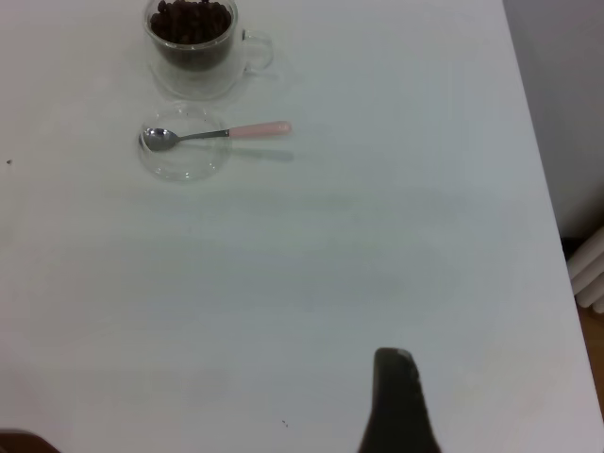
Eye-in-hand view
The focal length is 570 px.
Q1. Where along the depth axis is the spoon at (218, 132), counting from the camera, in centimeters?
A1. 55.3 centimeters

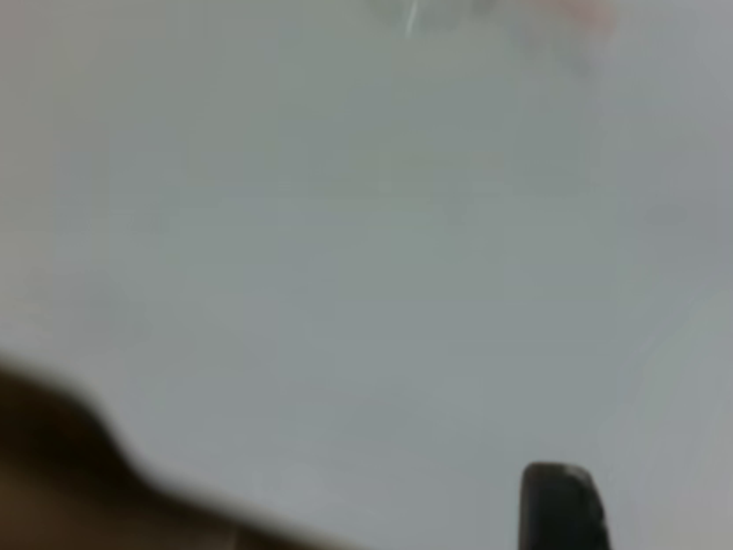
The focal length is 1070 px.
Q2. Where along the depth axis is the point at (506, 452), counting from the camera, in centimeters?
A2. 48.4 centimeters

